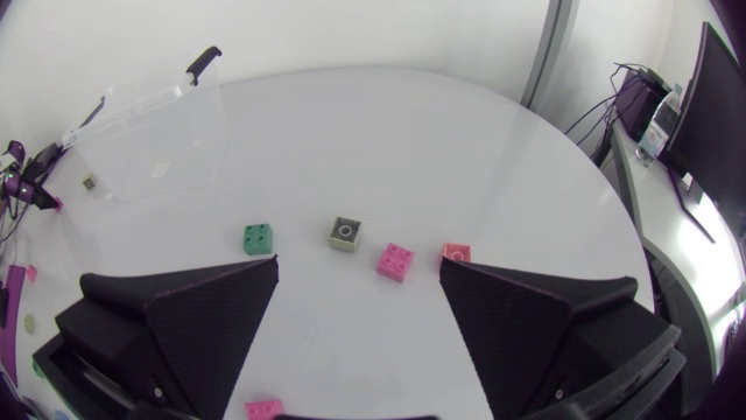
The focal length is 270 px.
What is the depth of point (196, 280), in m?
0.055
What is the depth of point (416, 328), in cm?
24.3
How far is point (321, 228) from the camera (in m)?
0.321
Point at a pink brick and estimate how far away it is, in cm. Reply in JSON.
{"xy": [398, 257], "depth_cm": 27.5}
